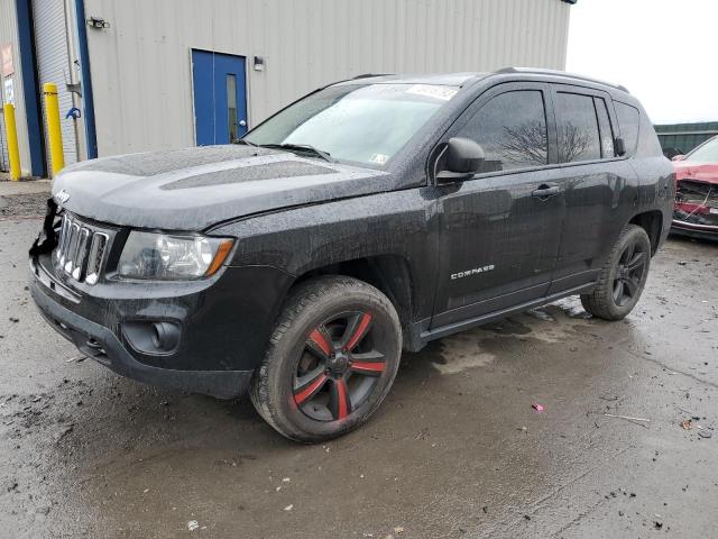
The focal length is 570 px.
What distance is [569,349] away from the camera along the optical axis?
4043 millimetres

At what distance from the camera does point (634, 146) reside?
430 centimetres

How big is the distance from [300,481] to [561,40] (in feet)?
55.2

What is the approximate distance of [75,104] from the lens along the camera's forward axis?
30.0 feet

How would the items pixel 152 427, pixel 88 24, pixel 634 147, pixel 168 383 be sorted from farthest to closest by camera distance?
pixel 88 24 → pixel 634 147 → pixel 152 427 → pixel 168 383

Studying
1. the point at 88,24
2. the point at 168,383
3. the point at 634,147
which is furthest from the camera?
the point at 88,24

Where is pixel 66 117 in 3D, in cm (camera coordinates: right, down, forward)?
(-492, -256, 959)

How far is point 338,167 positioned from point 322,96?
4.19 feet

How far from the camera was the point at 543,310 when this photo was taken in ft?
16.2

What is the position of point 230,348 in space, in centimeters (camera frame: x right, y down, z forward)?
(-52, 32, 231)

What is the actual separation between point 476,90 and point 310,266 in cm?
147

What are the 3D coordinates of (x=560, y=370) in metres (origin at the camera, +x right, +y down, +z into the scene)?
(1.31, 0.65, 3.71)

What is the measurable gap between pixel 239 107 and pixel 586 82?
24.3 feet

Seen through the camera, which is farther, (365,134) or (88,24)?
(88,24)

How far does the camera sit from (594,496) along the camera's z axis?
241 cm

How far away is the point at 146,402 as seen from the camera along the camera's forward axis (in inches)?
120

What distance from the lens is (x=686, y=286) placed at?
592 cm

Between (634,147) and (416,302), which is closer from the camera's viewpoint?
(416,302)

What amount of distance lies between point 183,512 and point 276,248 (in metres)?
1.10

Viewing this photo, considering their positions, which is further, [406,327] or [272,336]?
[406,327]

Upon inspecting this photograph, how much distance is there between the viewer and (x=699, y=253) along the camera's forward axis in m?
7.66

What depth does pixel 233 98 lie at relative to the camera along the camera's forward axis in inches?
399

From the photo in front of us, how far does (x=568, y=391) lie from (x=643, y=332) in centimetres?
145
